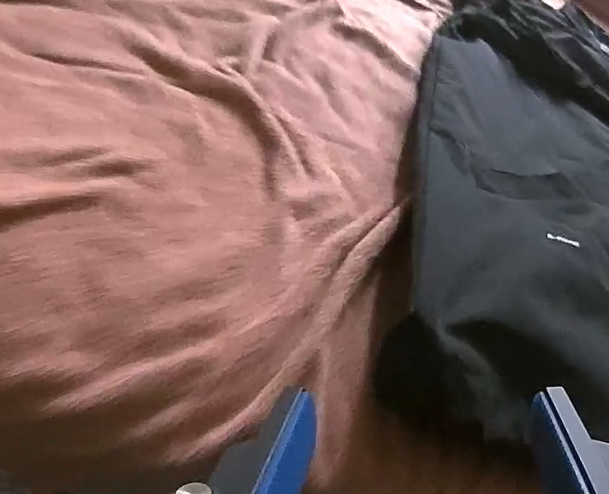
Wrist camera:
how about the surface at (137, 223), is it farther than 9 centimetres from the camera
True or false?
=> true
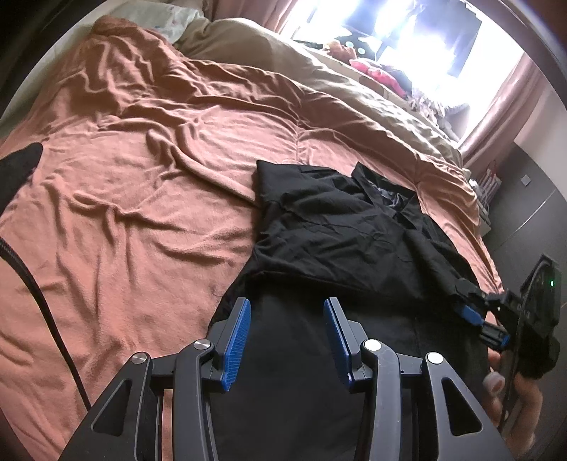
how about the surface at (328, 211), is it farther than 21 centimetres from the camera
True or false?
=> true
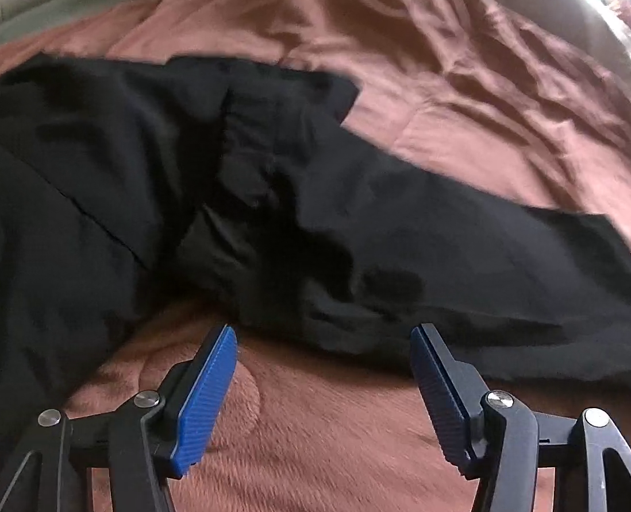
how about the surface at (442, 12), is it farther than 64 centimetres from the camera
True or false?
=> false
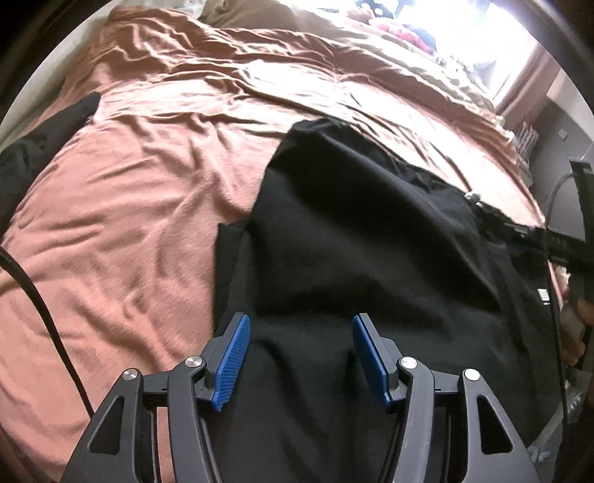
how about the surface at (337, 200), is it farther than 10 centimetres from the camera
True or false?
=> true
